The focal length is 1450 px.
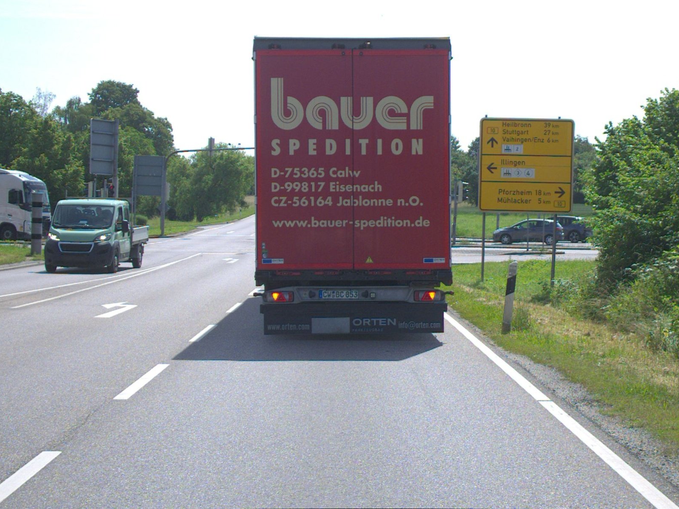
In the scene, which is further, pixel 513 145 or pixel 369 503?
pixel 513 145

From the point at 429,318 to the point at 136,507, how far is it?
11.0 meters

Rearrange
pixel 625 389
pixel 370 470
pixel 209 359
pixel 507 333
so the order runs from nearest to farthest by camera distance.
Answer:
pixel 370 470, pixel 625 389, pixel 209 359, pixel 507 333

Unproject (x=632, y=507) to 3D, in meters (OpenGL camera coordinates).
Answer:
(1.61, -1.38, -7.96)

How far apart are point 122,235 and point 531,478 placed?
115ft

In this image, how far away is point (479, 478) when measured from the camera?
8846 millimetres

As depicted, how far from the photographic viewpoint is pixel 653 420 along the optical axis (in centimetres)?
1139

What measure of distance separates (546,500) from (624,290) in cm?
2086

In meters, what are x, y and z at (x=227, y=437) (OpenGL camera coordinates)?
(-0.80, -1.29, -10.35)

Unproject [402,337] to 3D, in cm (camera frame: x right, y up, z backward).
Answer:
(86, -111, -1965)

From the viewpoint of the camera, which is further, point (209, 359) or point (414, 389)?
point (209, 359)

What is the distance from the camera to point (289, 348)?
58.8ft

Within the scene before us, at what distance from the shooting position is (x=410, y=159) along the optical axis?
18.5 metres

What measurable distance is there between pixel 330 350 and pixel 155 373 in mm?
3483

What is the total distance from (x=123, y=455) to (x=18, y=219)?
233 ft

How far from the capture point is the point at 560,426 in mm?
11036

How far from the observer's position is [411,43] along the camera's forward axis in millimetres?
18466

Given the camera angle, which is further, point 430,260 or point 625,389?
point 430,260

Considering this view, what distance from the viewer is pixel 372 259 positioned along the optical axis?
18538mm

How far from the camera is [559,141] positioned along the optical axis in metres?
38.8

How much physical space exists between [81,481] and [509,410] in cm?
447

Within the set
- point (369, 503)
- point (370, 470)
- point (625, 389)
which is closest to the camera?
point (369, 503)

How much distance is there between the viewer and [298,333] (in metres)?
18.7
